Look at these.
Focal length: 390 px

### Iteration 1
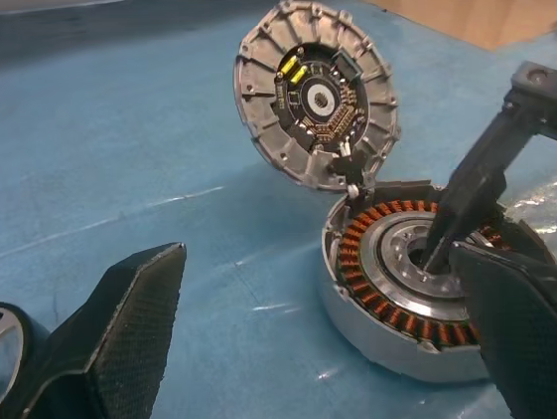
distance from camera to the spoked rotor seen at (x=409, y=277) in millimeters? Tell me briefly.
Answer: About 153 mm from the camera.
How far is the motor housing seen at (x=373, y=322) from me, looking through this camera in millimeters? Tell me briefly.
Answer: Close to 133 mm.

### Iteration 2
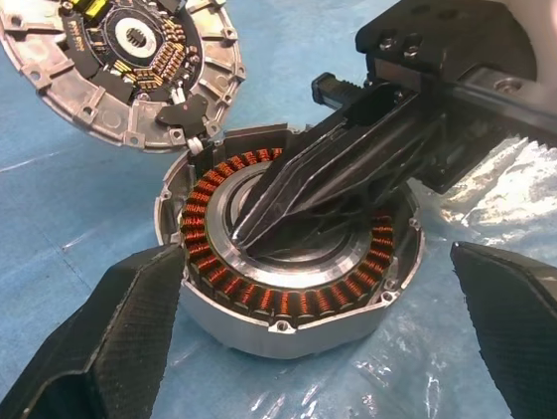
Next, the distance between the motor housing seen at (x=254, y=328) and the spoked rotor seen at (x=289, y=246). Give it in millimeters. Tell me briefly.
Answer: ~28 mm
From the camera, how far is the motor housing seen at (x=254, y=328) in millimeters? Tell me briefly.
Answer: Estimated at 110 mm.
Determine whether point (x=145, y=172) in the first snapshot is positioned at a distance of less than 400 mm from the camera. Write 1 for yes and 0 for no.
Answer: 1

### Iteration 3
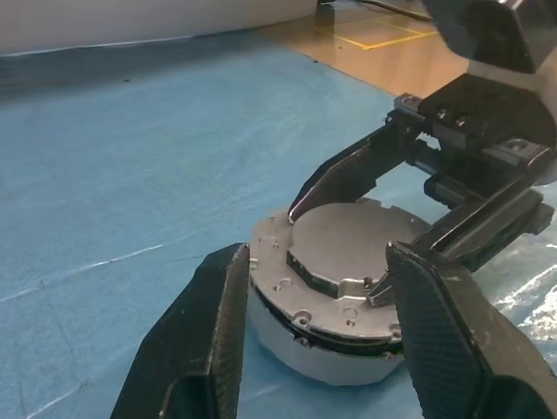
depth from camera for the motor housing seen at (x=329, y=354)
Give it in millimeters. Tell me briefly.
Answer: 146 mm.
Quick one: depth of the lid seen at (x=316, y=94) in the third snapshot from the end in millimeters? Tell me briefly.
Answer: 186 mm.
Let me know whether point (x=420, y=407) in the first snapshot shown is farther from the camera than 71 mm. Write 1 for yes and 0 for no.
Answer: 1
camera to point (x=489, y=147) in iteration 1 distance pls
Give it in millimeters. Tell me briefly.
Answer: Somewhere near 151 mm.
